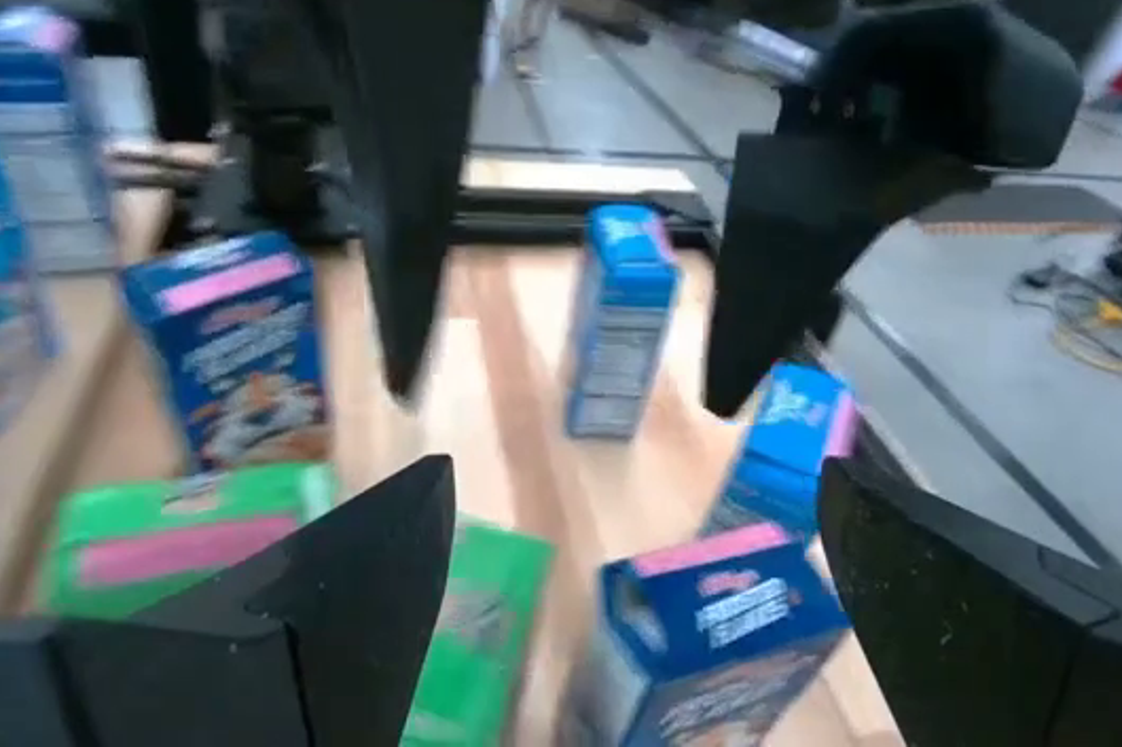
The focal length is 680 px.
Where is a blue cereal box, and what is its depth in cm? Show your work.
Pixel: (221, 295)
Edges: (157, 363), (319, 343)
Size in the image = sqrt((319 - 157)^2 + (363 - 343)^2) = 163 px
Real size ≈ 7.3 cm
Depth = focal length * real size / size in the image = 680 * 7.3 / 163 = 30.5 cm
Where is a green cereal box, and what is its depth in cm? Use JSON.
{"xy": [498, 559], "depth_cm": 20.6}
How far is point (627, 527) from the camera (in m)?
0.379
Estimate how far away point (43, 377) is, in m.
0.339
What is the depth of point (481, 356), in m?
0.476
